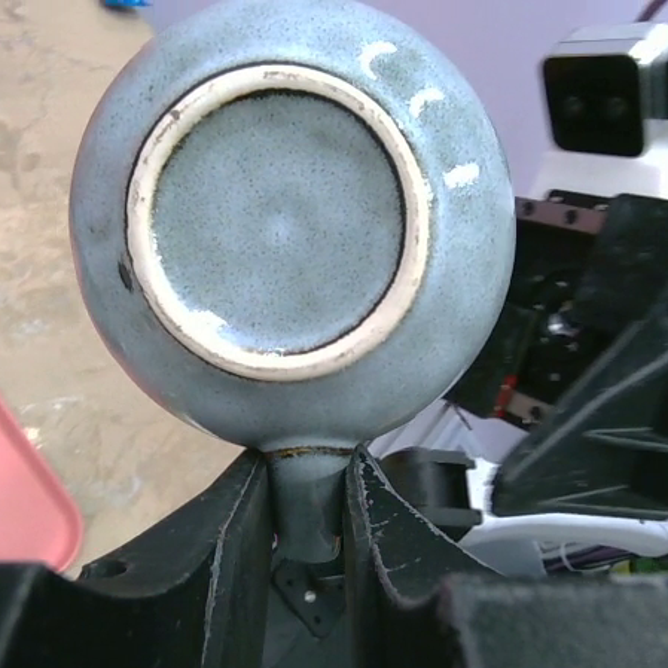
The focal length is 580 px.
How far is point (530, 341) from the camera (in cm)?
23.1
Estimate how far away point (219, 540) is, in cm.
8.5
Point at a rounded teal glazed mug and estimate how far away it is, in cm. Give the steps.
Pixel: (293, 197)
Edges: (143, 50), (441, 394)
Span in pixels = sqrt((441 - 143)**2 + (394 - 50)**2) = 455 px
Actual span ~ 8.4 cm
Distance = focal length * actual span / span in pixels = 580 * 8.4 / 455 = 10.7 cm
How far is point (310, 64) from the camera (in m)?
0.094
